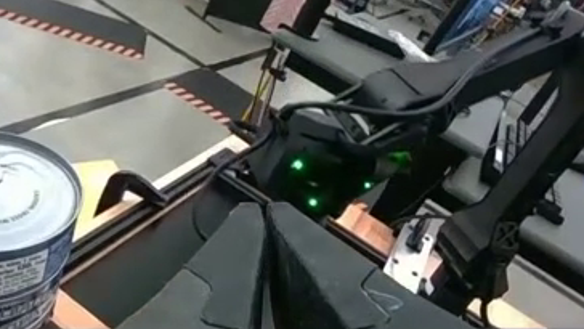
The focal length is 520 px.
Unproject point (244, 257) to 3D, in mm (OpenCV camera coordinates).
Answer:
(-7, 14, 79)

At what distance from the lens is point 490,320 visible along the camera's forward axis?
0.788 meters

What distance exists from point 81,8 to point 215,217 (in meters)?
3.030

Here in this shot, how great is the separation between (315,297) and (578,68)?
55.9 cm

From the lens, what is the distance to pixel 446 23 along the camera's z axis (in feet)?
3.125

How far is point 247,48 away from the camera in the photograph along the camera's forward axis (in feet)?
12.782

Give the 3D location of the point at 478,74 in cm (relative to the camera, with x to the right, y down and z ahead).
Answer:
(16.7, -8.2, 49.4)

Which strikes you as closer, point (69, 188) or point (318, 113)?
point (69, 188)

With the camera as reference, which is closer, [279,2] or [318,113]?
[318,113]

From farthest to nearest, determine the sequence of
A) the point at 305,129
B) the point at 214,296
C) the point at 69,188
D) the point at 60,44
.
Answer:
the point at 60,44
the point at 305,129
the point at 69,188
the point at 214,296

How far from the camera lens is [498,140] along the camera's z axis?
1.087 metres

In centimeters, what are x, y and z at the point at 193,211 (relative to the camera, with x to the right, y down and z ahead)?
(-13.7, 6.4, 70.7)

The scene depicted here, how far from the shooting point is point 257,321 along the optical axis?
0.065 m

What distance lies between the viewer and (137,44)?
315.7 cm

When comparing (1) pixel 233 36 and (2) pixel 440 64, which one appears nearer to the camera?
(2) pixel 440 64

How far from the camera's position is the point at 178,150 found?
8.004 ft

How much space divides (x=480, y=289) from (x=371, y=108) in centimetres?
32.2

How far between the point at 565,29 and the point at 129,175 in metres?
0.504

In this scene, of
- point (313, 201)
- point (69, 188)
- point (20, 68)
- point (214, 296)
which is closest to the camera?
point (214, 296)

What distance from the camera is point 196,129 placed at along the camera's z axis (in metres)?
2.656

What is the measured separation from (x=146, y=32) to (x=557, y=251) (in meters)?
2.969

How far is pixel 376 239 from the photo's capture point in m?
0.836

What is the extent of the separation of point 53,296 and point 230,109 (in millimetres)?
2759
